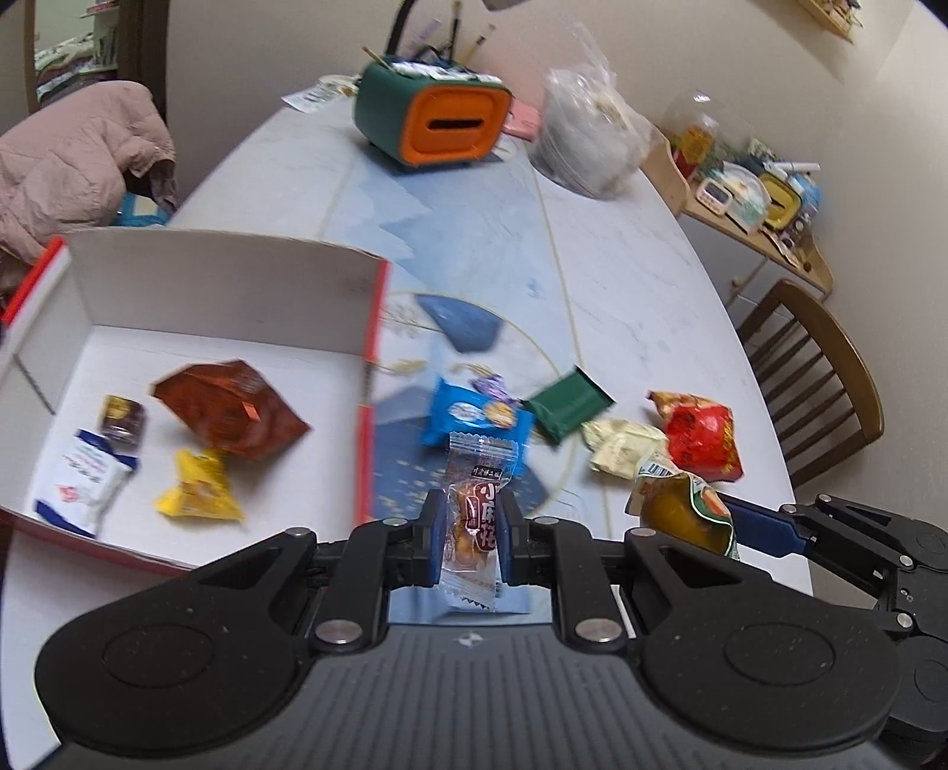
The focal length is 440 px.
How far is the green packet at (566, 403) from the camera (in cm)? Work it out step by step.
True size ≈ 4.6 cm
Opposite edges: (552, 383), (582, 424)
Size in pixels = √((582 - 552)² + (424 - 383)²) = 51 px
Distance from the camera = focal length · true size / size in pixels = 440 · 4.6 / 51 = 39.7 cm
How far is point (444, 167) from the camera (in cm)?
60.6
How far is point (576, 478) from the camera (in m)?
0.364
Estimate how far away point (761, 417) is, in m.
0.495
